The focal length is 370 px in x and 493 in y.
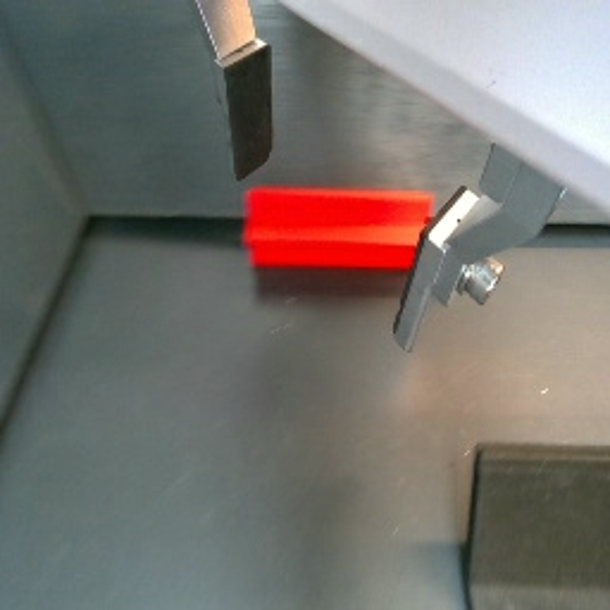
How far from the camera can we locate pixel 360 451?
0.170 m

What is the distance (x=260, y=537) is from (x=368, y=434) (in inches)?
2.30

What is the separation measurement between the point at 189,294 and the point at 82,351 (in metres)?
0.059

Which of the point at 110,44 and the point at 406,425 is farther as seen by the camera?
the point at 110,44

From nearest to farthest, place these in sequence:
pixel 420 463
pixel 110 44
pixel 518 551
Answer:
pixel 518 551
pixel 420 463
pixel 110 44

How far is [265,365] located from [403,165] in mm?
123

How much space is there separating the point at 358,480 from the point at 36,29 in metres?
0.264

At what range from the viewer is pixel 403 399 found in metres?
0.182

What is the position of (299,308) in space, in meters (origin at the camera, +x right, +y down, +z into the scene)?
(0.001, 0.000, 0.209)

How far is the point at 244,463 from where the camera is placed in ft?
0.548

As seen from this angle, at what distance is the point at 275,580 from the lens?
0.476ft

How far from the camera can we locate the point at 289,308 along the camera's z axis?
8.21 inches

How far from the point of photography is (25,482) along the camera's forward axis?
0.162 meters

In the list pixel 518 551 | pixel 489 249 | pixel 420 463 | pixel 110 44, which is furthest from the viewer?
pixel 110 44

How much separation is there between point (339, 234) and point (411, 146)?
6.4 centimetres

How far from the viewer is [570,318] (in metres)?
0.204

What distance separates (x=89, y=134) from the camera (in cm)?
22.7

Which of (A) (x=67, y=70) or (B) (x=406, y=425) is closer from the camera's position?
(B) (x=406, y=425)

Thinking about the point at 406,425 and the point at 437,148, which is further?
the point at 437,148

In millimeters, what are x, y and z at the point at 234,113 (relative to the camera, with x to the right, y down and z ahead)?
(-25, -59, 150)

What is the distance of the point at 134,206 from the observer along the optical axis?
0.759 ft

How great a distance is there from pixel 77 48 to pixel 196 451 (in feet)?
0.638

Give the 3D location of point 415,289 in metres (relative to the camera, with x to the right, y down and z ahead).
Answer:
(0.037, -0.004, 0.118)
